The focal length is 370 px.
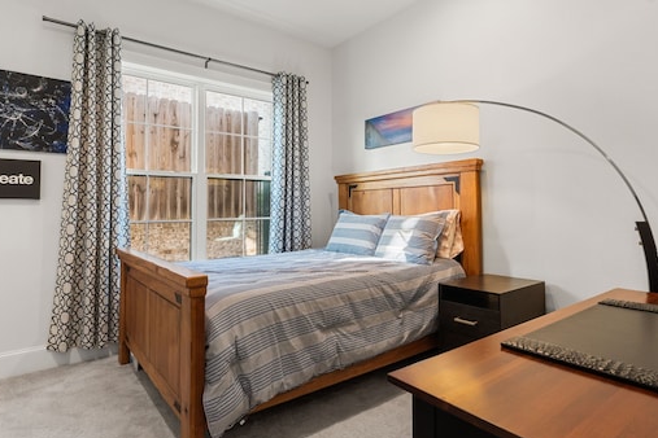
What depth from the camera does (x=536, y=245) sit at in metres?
2.48

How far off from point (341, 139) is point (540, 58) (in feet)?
6.72

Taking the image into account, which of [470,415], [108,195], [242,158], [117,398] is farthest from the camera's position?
[242,158]

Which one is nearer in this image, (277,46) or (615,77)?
(615,77)

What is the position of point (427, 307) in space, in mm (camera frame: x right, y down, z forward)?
(626, 562, 2369)

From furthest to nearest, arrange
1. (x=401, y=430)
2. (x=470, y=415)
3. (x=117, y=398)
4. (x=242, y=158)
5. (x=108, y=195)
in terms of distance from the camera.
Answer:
(x=242, y=158) > (x=108, y=195) > (x=117, y=398) > (x=401, y=430) > (x=470, y=415)

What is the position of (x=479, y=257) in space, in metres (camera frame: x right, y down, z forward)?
(1.11, 0.28, 2.73)

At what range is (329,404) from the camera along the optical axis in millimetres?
2083

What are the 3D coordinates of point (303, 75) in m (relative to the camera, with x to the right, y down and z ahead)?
(-0.27, -1.51, 3.92)

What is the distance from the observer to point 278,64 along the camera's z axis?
12.3 feet

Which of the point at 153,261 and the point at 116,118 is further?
the point at 116,118

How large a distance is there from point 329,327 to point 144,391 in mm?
1238

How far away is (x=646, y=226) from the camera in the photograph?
1706 millimetres

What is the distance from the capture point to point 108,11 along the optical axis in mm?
2859

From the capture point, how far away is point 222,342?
151cm

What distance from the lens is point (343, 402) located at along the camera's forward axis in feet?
6.92

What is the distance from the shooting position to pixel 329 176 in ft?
13.6

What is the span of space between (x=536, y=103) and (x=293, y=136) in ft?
6.99

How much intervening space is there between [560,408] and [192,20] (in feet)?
12.0

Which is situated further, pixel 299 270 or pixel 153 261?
pixel 299 270

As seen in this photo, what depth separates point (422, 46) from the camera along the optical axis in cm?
321

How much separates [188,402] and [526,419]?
51.0 inches

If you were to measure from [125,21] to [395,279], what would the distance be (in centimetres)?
284
